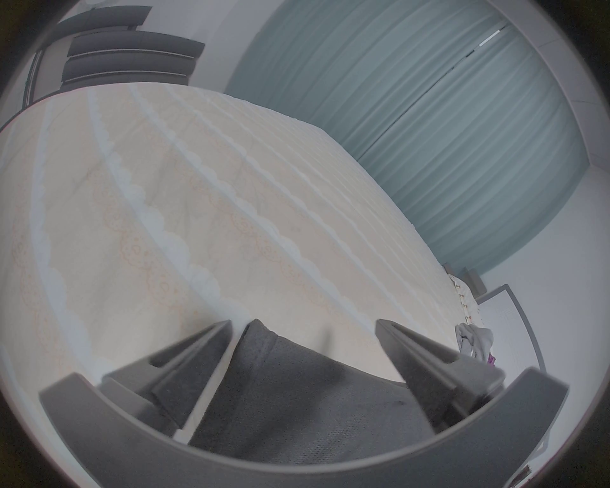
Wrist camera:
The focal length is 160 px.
Q1. is the spot at pixel <282, 233> closer than 30 centimetres to the camera
Return a boolean.
A1. true

Q2. is the spot at pixel <256, 273> closer than 9.3 centimetres to the camera
Return a boolean.
A2. false

Q3. is the spot at pixel <266, 311> closer than 5 centimetres to the camera
Return a boolean.
A3. false

